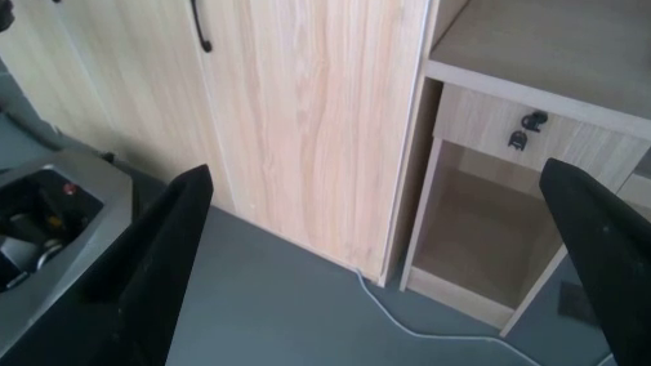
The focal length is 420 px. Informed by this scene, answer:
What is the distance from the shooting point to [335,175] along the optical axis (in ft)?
2.826

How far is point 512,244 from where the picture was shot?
3.419ft

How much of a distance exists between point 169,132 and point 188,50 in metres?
0.279

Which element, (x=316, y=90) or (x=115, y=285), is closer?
(x=115, y=285)

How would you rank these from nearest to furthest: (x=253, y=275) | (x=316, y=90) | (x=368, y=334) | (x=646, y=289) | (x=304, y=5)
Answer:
(x=646, y=289) < (x=304, y=5) < (x=316, y=90) < (x=368, y=334) < (x=253, y=275)

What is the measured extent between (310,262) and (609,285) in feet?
3.498

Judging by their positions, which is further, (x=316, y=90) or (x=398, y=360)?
(x=398, y=360)

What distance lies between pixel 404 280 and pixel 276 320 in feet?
1.085

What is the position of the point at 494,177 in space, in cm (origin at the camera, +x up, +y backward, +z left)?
(1.5, -115.1, -46.0)

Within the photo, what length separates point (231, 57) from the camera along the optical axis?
0.783 meters

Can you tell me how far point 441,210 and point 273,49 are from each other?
622 mm

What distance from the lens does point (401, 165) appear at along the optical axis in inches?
30.16

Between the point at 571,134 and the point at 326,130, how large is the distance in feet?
1.313

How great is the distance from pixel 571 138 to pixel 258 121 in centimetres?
55.8

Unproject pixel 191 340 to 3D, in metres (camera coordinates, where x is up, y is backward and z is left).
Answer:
(-0.376, -1.000, 0.320)

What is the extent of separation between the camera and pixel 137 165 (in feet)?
4.050

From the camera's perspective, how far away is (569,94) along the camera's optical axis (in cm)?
56.3

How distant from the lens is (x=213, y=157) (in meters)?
1.018

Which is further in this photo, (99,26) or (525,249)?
(525,249)

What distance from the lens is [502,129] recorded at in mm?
637

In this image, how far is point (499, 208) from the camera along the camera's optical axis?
1112mm

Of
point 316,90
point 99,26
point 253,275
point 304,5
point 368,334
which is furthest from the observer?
point 253,275

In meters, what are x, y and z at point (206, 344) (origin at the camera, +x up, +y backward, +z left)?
(-0.383, -0.993, 0.281)
